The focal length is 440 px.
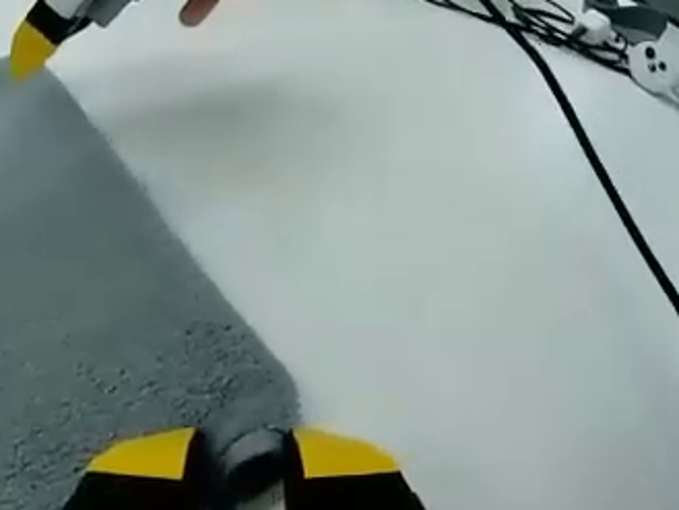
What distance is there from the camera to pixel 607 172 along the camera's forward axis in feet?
0.84

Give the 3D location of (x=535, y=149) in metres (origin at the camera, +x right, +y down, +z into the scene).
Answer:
(0.128, -0.065, 0.256)

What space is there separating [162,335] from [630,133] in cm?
38.0

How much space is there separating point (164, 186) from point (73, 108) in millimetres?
104

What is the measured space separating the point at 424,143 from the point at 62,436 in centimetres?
22.1

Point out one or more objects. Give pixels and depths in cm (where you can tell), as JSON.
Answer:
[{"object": "white controller", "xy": [667, 73]}, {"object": "black cable", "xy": [630, 228]}, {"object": "white table", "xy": [440, 290], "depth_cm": 17.2}]

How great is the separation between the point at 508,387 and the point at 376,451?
7.0 cm

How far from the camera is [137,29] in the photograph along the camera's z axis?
0.33 meters

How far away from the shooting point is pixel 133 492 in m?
0.07

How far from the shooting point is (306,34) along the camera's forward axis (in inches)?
13.18

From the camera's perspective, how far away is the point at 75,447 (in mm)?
100

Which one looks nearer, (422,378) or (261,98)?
(422,378)

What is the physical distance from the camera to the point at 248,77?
10.66 inches

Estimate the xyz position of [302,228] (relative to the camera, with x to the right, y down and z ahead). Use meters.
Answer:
(-0.016, -0.011, 0.184)

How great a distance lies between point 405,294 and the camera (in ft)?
0.55

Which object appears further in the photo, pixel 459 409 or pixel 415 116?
pixel 415 116

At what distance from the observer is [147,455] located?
0.284 feet

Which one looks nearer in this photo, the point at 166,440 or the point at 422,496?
the point at 166,440
